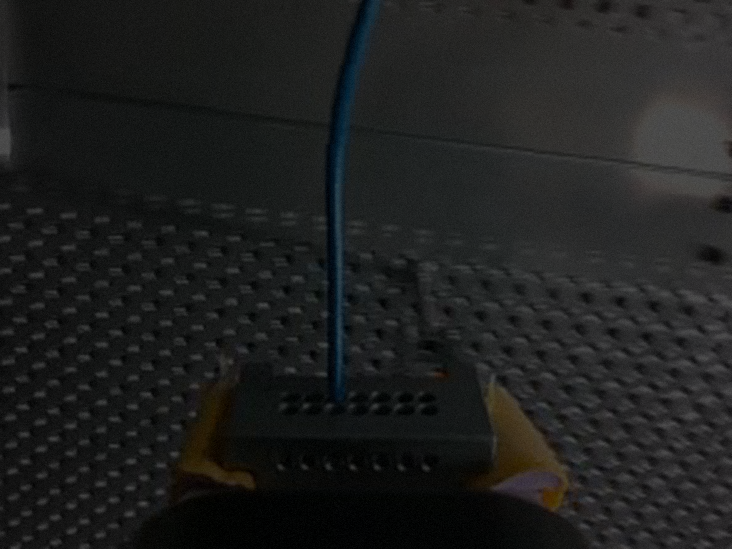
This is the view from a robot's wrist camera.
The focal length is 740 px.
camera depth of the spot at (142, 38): 418 mm.
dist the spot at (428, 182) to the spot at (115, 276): 198 mm.
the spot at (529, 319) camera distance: 454 mm.
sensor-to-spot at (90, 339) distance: 466 mm.
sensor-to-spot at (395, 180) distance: 435 mm.
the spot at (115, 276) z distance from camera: 455 mm.
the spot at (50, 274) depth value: 456 mm.
